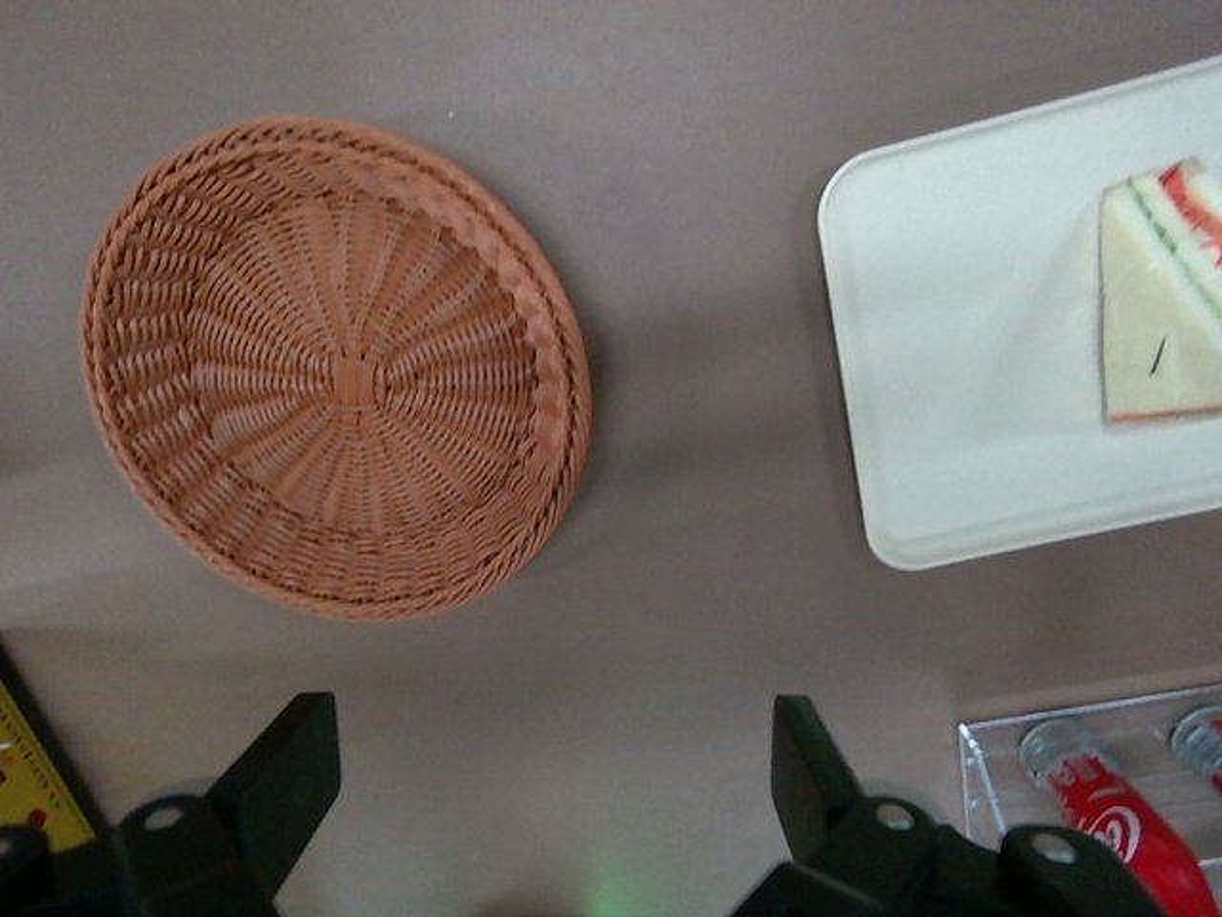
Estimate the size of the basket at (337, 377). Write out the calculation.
Physical size ≈ 28.7 cm
Edges: (122, 207), (553, 530)
Size in pixels = sqrt((553 - 122)^2 + (530 - 207)^2) = 539 px
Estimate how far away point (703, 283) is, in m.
0.441
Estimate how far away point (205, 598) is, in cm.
53.7
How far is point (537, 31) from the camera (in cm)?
39.7
